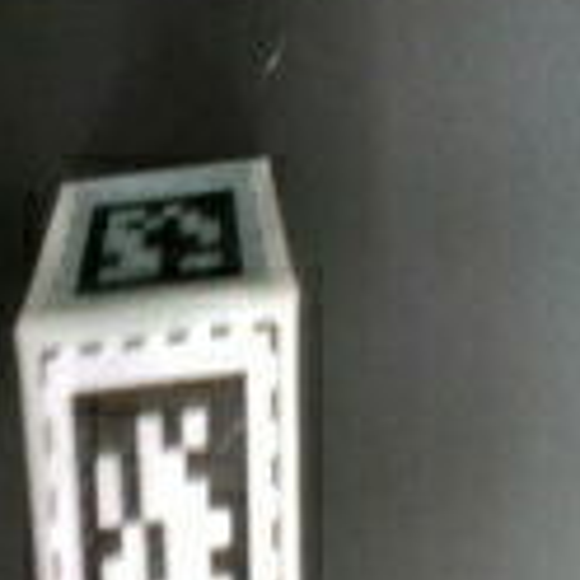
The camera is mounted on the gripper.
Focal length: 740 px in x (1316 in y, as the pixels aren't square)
Between the surface at 264,409 and the surface at 465,577, the object deeper in the scene is the surface at 465,577.
